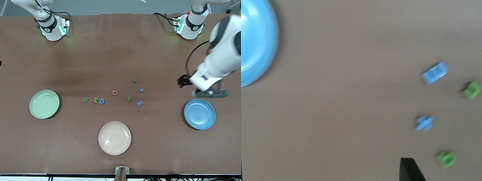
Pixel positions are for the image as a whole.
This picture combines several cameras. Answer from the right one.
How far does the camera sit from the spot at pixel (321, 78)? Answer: About 0.473 m.
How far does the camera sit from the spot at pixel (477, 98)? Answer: About 0.515 m.
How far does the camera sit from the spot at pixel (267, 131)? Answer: About 0.489 m.
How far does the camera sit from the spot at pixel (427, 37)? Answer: About 0.474 m.
